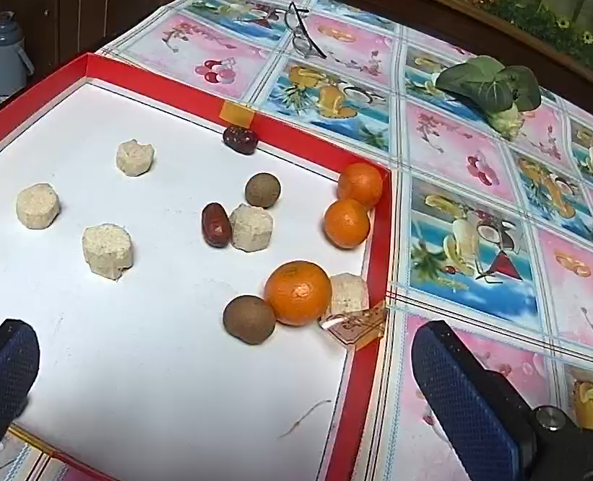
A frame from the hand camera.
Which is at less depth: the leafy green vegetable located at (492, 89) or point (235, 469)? Point (235, 469), it seems.
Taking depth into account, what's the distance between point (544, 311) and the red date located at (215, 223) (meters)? It comes to 0.256 m.
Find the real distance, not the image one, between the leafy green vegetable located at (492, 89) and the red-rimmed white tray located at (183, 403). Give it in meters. Just about 0.477 m.
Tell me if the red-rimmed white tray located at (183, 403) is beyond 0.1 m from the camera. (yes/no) yes
